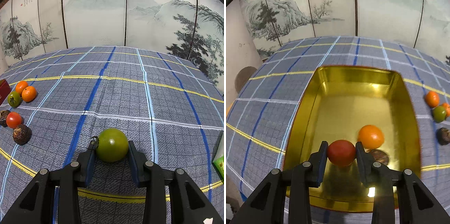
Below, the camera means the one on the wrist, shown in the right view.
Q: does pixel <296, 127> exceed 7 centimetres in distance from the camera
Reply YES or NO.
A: YES.
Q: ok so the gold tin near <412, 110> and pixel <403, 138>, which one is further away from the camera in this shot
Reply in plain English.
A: Seen from the camera, of the gold tin near <412, 110> and pixel <403, 138> the further one is pixel <403, 138>.
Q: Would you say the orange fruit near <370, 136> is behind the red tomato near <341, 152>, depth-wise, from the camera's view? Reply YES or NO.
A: YES.
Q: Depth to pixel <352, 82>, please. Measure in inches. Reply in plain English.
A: The estimated depth of pixel <352, 82> from the camera is 9.3 inches.
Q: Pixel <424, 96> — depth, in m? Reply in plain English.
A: The camera sees pixel <424, 96> at a depth of 0.205 metres.
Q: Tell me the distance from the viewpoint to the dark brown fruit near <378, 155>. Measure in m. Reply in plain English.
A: Seen from the camera, the dark brown fruit near <378, 155> lies at a depth of 0.129 metres.
